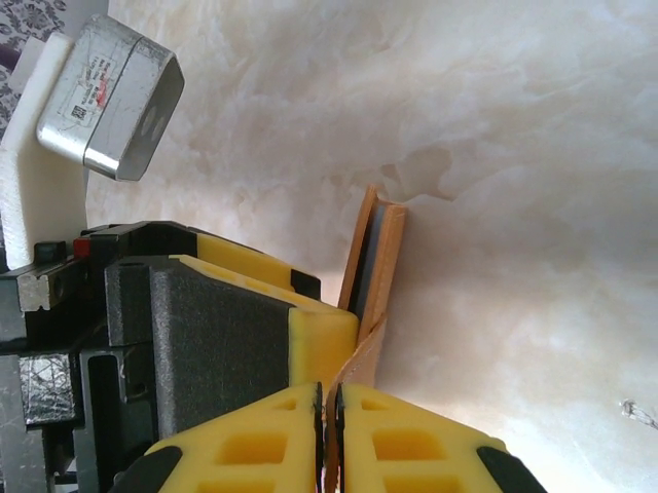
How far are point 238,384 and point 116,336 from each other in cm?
3.3

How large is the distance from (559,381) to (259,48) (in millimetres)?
283

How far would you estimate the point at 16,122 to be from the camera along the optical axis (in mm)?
114

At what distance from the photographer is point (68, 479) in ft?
0.351

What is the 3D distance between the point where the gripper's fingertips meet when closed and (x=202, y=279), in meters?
0.043

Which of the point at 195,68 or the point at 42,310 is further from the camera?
the point at 195,68

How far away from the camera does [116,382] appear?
10.6 centimetres

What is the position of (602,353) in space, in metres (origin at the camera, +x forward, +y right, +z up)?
(0.143, 0.098, -0.037)

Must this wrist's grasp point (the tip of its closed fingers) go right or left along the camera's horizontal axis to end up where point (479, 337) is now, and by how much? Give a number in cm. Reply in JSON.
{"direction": "right", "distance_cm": 6.4}

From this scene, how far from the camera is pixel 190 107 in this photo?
1.194 ft

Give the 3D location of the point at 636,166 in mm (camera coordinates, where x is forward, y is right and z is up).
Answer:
(140, 108, 29)

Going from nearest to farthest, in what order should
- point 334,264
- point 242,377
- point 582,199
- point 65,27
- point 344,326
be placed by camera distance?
point 242,377
point 344,326
point 582,199
point 334,264
point 65,27

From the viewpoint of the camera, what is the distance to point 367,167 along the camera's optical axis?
22.2 centimetres

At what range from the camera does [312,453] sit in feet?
0.205

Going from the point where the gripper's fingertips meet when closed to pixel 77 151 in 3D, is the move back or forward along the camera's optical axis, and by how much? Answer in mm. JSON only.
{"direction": "forward", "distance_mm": 25}

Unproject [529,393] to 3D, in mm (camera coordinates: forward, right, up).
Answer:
(159, 79, -57)

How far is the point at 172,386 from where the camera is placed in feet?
0.334

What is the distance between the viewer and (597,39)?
15.1cm

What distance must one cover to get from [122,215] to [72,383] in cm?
39.9

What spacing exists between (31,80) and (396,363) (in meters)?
0.180

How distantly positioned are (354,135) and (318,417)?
0.182 m

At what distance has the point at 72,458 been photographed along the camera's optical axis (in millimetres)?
109

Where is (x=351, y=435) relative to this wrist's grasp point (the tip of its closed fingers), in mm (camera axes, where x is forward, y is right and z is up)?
(-26, 3, 5)

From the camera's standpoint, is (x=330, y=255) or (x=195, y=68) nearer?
(x=330, y=255)

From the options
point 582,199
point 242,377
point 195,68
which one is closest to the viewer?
point 242,377

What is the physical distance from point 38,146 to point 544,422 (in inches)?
7.84

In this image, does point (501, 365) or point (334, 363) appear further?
point (501, 365)
